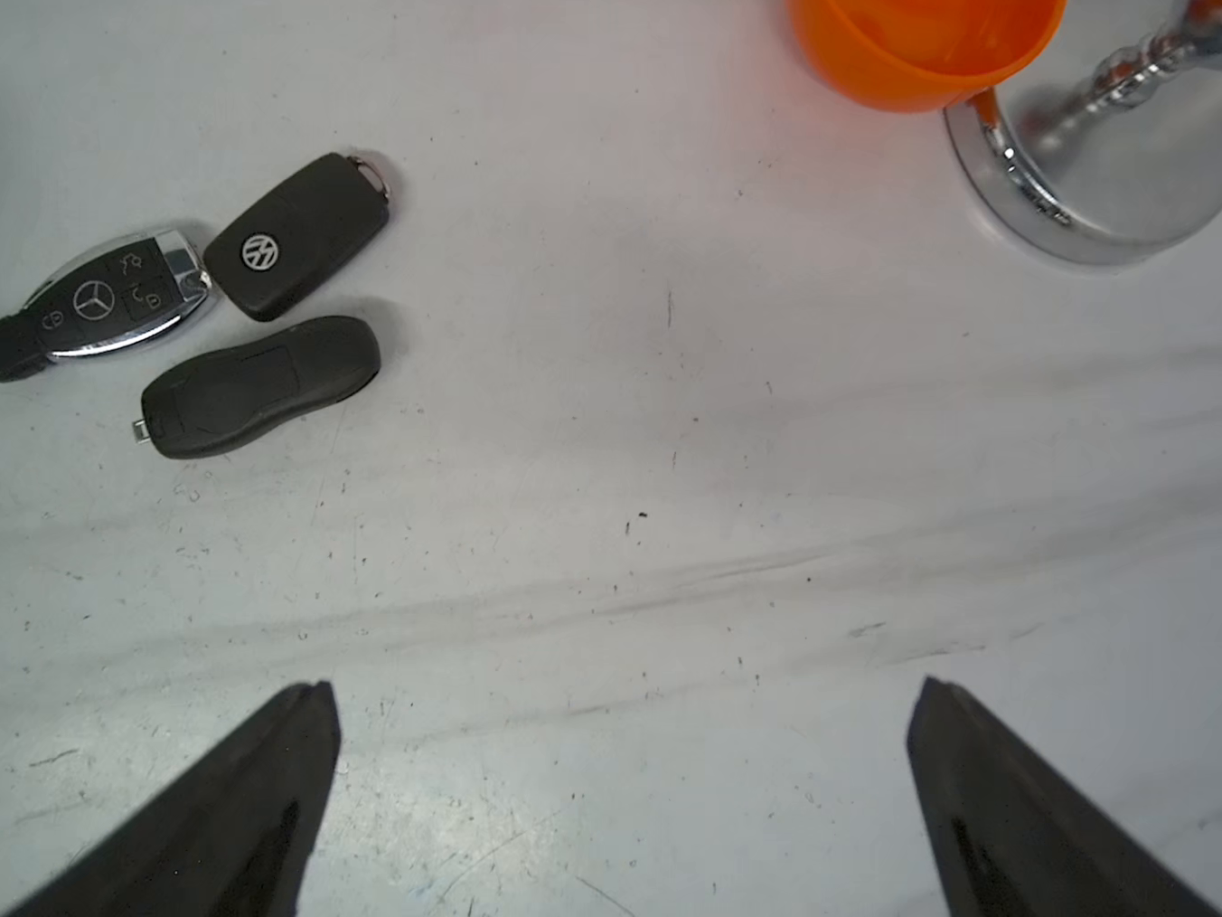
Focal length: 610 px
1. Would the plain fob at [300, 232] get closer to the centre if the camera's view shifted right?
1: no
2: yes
1
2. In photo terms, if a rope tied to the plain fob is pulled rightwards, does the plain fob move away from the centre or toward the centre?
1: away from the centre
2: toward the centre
2
